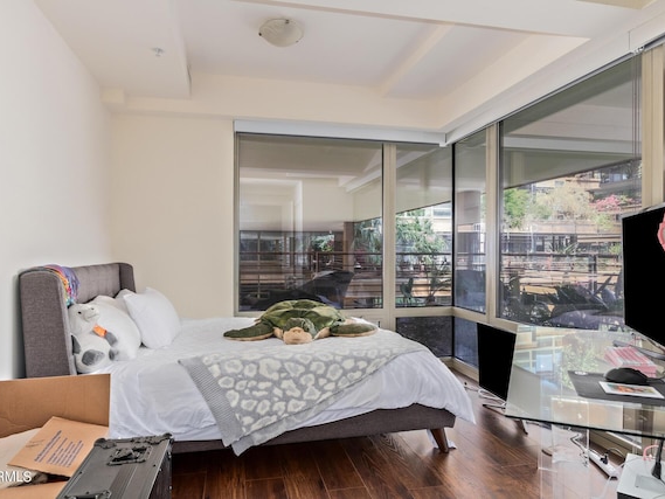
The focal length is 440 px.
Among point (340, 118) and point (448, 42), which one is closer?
point (448, 42)

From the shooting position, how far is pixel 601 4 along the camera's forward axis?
2.22 meters

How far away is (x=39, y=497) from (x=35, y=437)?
282 mm

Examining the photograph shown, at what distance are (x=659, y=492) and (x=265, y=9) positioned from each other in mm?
3030

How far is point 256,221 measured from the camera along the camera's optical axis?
4.12m

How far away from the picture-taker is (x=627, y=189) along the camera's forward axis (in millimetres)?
2611

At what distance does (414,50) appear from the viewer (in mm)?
3351

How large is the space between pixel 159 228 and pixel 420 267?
2509mm

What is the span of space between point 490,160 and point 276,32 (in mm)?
2100

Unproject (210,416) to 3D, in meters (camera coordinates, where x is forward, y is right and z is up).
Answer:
(2.20, -0.61, -0.83)

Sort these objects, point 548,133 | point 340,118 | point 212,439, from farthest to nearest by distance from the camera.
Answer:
point 340,118
point 548,133
point 212,439

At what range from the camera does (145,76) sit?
316cm

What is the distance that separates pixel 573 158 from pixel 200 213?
9.57 ft

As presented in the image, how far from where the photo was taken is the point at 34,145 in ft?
7.21

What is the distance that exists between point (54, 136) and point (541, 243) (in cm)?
326

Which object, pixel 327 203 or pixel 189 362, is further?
pixel 327 203

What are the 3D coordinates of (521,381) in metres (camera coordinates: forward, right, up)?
(1.67, 0.71, -0.49)

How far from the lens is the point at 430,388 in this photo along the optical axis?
2502 millimetres

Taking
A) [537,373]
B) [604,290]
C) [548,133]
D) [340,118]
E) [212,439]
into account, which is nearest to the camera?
[537,373]

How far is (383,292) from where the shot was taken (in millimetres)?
4410

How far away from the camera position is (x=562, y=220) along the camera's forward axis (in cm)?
308

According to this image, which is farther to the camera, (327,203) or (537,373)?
(327,203)

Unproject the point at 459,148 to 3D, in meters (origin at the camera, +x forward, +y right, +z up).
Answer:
(4.46, 1.27, 1.01)
